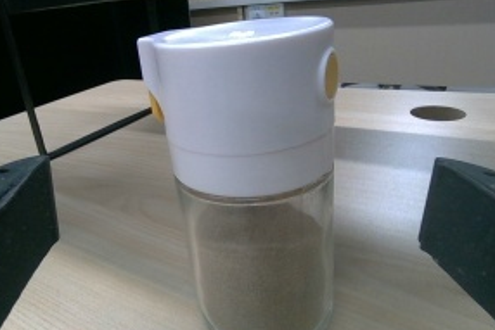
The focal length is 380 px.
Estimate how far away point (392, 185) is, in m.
0.273
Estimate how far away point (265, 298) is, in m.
0.143
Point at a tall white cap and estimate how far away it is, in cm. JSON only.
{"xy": [241, 76], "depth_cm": 10.7}
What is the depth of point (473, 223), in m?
0.075
